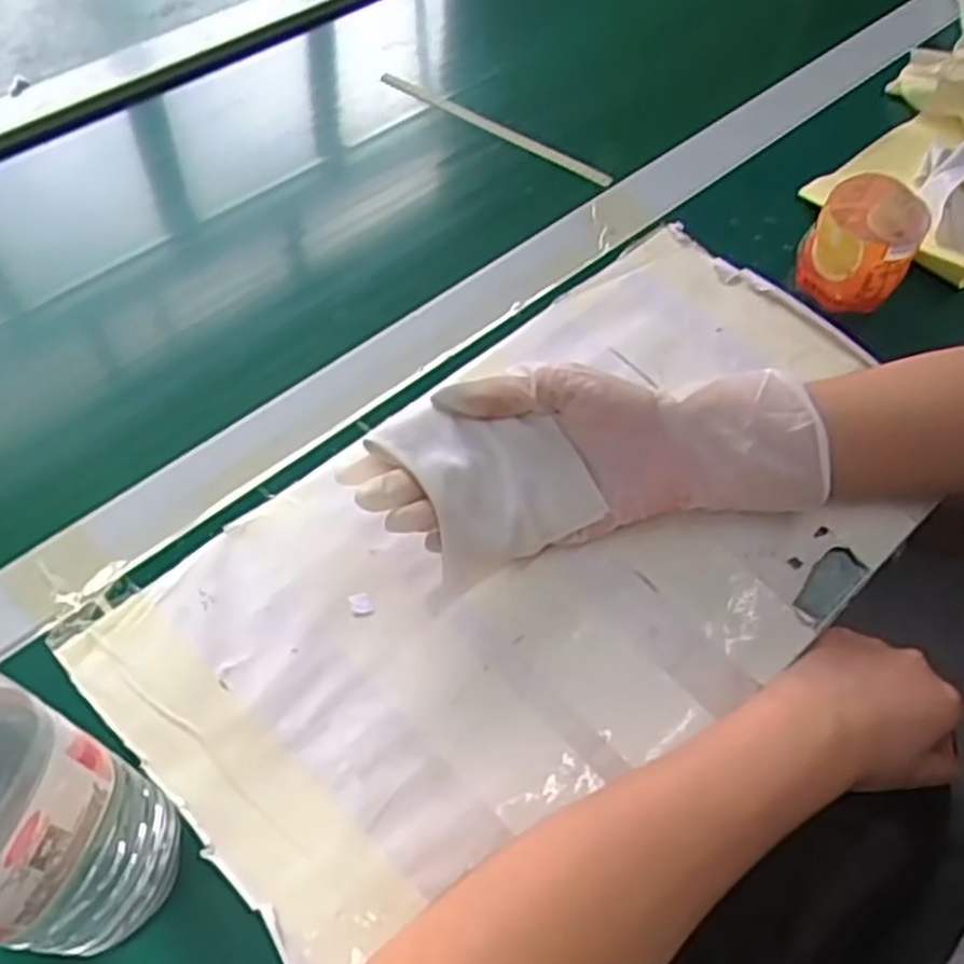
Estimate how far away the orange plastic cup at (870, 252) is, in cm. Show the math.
Opposite edges: (899, 180), (823, 310)
Actual size ≈ 9.3 cm
Apparent size = √((899 - 823)² + (310 - 180)²) = 151 px
Focal length ≈ 850 px
Depth = focal length × actual size / apparent size = 850 × 9.3 / 151 = 52.4 cm
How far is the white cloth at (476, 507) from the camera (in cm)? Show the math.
Opposite edges: (431, 403), (518, 559)
Actual size ≈ 8.7 cm
Apparent size = √((518 - 431)² + (559 - 403)²) = 179 px
Depth = focal length × actual size / apparent size = 850 × 8.7 / 179 = 41.3 cm
